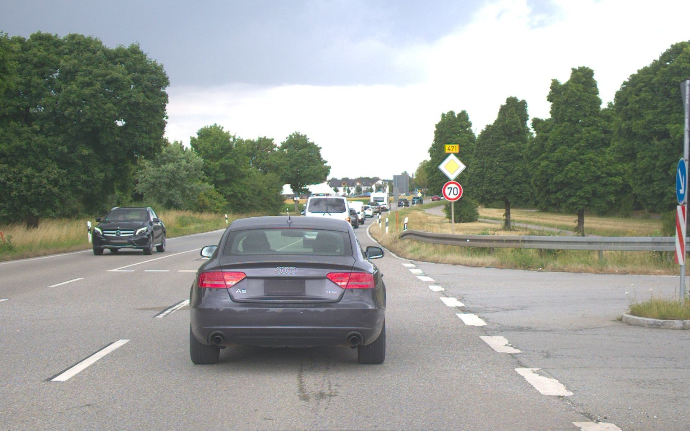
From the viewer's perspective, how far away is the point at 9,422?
338 inches

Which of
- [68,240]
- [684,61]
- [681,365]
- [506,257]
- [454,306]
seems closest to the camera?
[681,365]

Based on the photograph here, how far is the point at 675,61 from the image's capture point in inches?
2209

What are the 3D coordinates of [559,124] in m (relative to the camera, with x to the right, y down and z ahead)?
(13.15, -5.26, 74.71)

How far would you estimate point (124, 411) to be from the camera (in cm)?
917

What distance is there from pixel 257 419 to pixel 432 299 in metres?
11.4

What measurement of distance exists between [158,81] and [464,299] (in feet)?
146

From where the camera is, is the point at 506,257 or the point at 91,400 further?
the point at 506,257

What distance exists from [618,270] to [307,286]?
17.7m

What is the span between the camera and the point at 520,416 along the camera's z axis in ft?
29.2

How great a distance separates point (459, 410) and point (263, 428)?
1564mm

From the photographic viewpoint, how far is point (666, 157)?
182ft

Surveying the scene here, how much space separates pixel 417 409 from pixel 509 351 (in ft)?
12.8

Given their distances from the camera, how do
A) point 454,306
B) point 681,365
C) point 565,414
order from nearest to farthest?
point 565,414
point 681,365
point 454,306

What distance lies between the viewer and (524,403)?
9437mm

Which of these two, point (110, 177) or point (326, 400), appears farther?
point (110, 177)

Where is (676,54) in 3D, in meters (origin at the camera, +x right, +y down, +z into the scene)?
(15.17, -7.10, 56.00)

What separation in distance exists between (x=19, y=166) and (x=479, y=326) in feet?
154

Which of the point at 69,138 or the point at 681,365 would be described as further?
the point at 69,138

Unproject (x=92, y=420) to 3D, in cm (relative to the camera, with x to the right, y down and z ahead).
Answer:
(-177, 147, 873)

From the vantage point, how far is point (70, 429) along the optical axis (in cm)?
832

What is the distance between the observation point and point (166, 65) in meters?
63.3

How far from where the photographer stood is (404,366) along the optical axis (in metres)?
11.6
